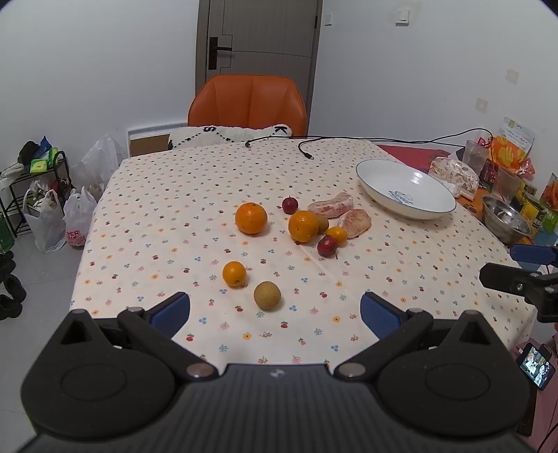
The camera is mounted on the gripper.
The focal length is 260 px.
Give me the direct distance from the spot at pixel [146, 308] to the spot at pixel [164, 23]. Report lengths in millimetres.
1779 millimetres
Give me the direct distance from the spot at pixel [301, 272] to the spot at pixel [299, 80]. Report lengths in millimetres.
1878 millimetres
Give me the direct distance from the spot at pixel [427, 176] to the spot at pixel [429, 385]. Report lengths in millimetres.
548 millimetres
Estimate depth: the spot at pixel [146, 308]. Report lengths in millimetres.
231 millimetres
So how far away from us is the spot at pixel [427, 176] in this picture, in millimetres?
486 millimetres
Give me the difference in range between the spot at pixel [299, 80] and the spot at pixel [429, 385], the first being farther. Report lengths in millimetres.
1678 millimetres
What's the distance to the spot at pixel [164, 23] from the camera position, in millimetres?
1132 millimetres
